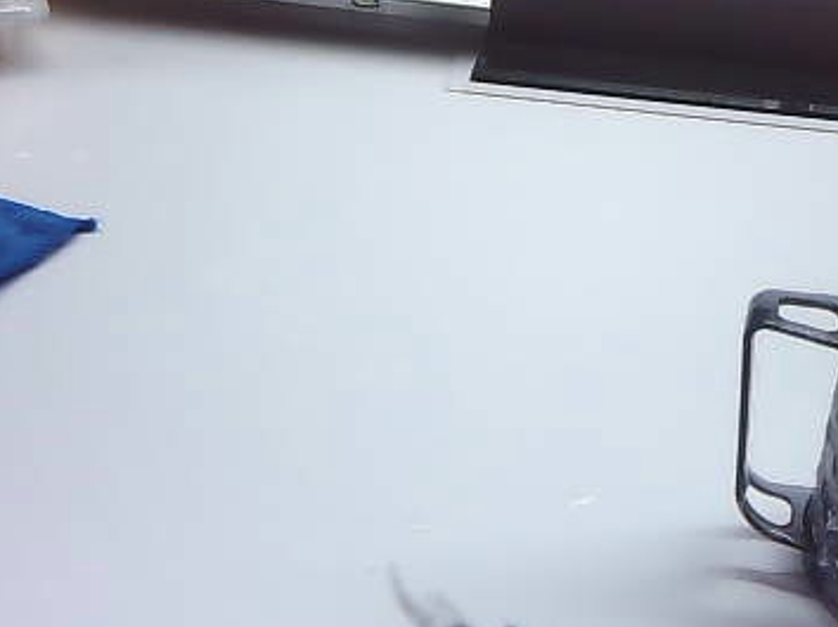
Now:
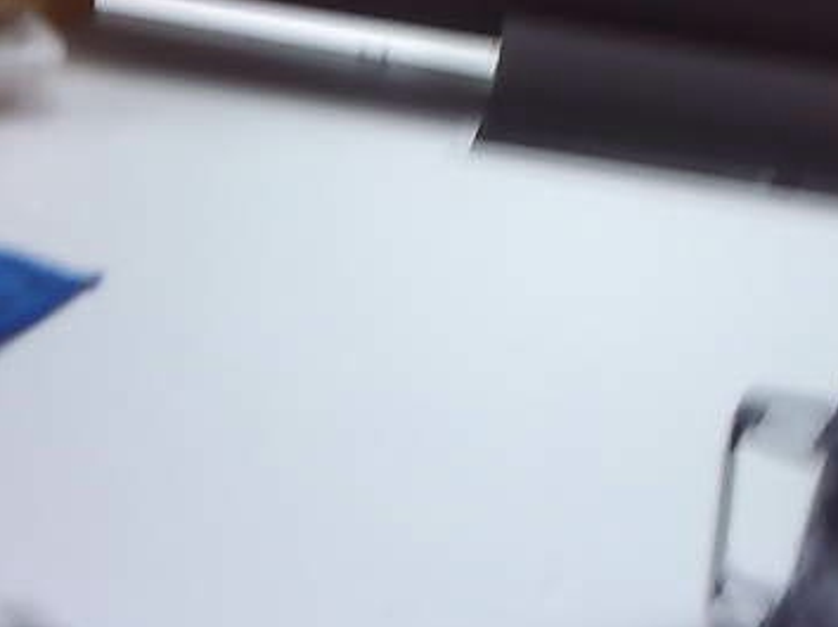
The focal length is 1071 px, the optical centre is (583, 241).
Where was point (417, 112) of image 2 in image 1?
[412, 50]
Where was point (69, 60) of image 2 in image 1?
[55, 13]
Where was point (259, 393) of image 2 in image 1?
[264, 326]
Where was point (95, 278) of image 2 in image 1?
[91, 221]
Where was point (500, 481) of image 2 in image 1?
[515, 399]
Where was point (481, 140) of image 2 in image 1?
[479, 75]
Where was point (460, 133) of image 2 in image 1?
[458, 69]
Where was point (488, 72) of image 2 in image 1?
[485, 5]
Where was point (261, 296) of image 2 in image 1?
[262, 233]
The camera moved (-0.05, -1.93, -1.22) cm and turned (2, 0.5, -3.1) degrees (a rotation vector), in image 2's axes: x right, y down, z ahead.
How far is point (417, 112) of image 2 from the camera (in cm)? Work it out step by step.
Same point in image 1: (412, 50)
Lens distortion: small
Without the rotation = (412, 50) rotated by (-2, -0.5, 3.1) degrees = (413, 79)
Parallax in y = 79 - 112 = -33 px
Pixels from centre = 79 - 241 = -162 px
Depth = (focal length * move down - pixels from centre * move ahead) / parallax = (1071 * (-1.93) - (-162) * (-1.22)) / (-33) = (-2067.03 - 197.64) / (-33) = -2264.67 / (-33) = 68.6 cm
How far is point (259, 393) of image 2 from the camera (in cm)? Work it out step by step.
Same point in image 1: (264, 326)
Lens distortion: small
Without the rotation = (264, 326) rotated by (-2, -0.5, 3.1) degrees = (248, 346)
Parallax in y = 346 - 393 = -47 px
Pixels from centre = 346 - 241 = 105 px
Depth = (focal length * move down - pixels from centre * move ahead) / parallax = (1071 * (-1.93) - 105 * (-1.22)) / (-47) = (-2067.03 - (-128.1)) / (-47) = -1938.93 / (-47) = 41.3 cm
